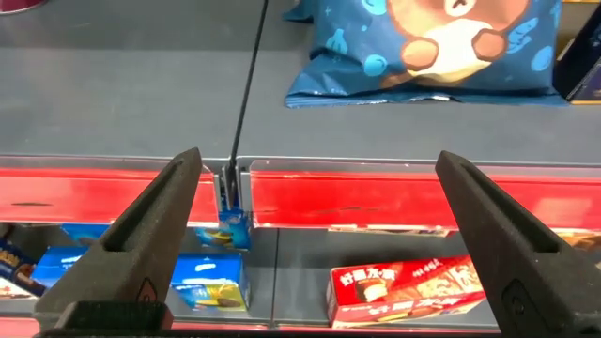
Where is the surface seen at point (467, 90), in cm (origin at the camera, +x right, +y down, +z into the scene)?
(12.7, -5.8, 22.7)

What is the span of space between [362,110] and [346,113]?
0.043ft

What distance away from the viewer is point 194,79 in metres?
0.254

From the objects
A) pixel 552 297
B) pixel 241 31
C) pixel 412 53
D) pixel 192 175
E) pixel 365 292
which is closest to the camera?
pixel 552 297

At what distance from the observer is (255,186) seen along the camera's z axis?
196 mm

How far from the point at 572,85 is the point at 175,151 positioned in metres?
0.297

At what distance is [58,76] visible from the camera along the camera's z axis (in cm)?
26.1

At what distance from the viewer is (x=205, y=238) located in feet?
1.799

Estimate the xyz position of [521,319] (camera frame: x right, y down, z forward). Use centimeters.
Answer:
(5.5, 3.8, 7.5)

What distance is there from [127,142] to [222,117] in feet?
0.220

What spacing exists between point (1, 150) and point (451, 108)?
1.055 feet

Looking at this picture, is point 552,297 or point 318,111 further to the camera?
point 318,111

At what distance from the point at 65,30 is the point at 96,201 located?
0.711ft

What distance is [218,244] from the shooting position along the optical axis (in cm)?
56.3

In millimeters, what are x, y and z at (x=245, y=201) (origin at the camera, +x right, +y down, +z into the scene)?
(-36, 22, 203)

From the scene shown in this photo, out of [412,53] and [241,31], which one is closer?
[412,53]

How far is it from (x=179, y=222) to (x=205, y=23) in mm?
276

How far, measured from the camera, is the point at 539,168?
7.52 inches

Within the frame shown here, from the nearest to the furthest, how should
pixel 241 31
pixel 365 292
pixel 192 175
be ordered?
pixel 192 175
pixel 241 31
pixel 365 292

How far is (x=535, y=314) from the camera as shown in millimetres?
70

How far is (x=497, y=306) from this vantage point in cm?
8.5

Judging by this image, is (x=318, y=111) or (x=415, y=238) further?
(x=415, y=238)

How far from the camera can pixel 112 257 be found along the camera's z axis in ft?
0.234
